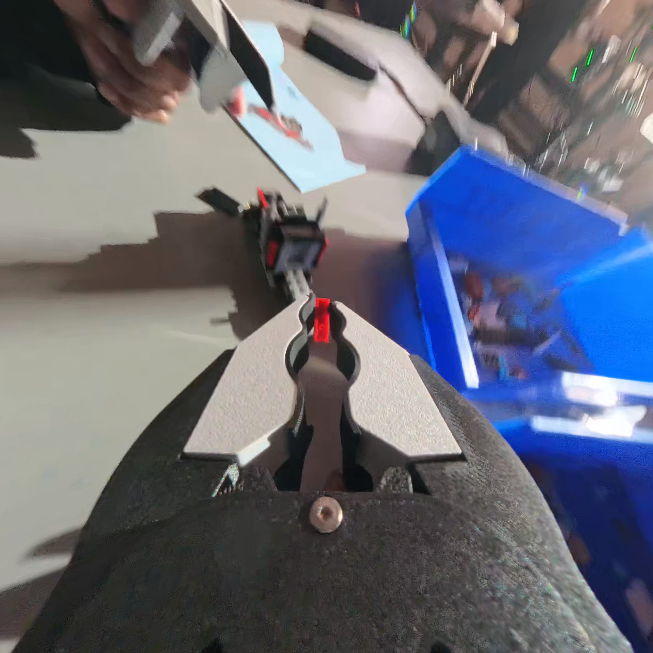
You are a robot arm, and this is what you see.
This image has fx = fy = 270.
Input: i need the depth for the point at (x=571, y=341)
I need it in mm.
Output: Roughly 353 mm.
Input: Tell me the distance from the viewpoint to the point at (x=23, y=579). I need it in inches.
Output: Roughly 4.8 in.
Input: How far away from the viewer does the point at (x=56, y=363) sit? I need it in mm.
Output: Roughly 159 mm.
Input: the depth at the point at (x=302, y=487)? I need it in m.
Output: Roughly 0.178 m.
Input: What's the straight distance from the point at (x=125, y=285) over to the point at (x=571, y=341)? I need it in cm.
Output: Roughly 48.6 cm.
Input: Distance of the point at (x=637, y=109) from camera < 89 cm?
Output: No.
